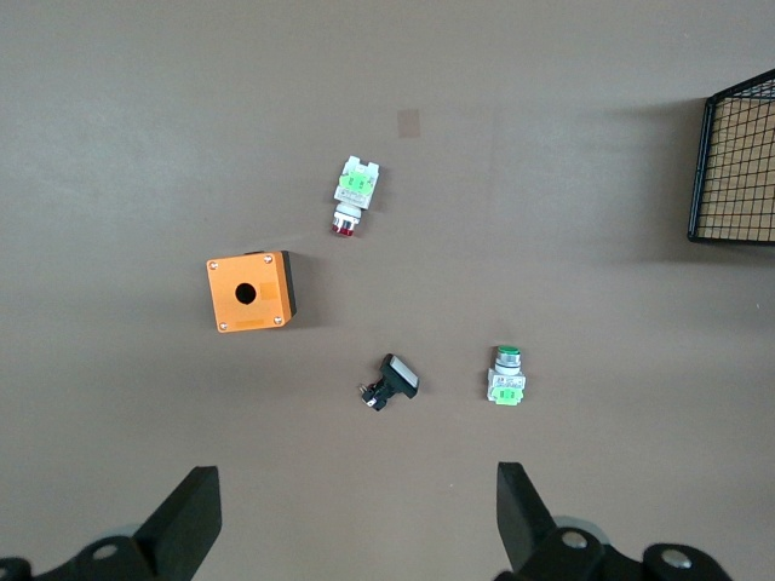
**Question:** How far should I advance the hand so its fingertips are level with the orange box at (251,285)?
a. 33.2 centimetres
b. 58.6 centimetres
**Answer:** a

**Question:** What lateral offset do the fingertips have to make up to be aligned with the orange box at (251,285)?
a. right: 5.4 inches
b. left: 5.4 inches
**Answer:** b

